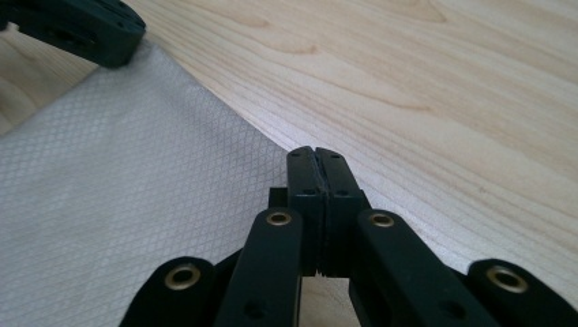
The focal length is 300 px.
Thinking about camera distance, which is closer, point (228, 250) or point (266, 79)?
point (228, 250)

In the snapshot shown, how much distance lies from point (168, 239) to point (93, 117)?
0.244 ft

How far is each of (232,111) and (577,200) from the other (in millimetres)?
150

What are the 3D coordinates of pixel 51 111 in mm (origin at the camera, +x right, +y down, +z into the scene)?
(-114, -25, 142)

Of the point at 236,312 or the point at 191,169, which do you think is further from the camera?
the point at 191,169

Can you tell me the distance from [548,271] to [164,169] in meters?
0.16

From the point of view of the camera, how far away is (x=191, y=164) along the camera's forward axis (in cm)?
13.0

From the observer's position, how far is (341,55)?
156 mm

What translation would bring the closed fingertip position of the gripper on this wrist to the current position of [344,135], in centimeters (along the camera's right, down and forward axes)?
(1.6, -1.9, 2.3)

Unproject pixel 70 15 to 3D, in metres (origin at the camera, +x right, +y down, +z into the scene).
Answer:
(-0.089, -0.060, 0.120)

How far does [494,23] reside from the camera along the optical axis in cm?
16.4

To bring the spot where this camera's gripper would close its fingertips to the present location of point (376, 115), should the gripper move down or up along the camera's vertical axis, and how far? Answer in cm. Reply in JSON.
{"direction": "up", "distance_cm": 2.9}

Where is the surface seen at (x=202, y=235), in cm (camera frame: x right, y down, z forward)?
(-3.0, 2.5, 10.2)

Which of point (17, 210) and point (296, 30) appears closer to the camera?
point (17, 210)

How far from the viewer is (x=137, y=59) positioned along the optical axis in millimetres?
153

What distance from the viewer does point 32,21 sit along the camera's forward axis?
0.12 meters

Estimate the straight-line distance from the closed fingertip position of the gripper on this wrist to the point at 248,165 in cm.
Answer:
2.5

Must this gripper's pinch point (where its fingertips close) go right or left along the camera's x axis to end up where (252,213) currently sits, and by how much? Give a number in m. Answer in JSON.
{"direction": "left", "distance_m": 0.021}

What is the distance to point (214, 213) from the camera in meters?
0.11

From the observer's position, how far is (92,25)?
0.411 feet

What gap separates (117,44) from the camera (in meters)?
0.14

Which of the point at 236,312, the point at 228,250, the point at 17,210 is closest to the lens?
the point at 236,312

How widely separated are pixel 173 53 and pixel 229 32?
0.03 meters

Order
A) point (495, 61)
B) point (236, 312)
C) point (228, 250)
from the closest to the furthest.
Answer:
point (236, 312), point (228, 250), point (495, 61)

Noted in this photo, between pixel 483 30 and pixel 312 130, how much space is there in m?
0.12

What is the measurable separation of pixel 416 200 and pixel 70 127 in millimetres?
160

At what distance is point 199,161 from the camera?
0.13 metres
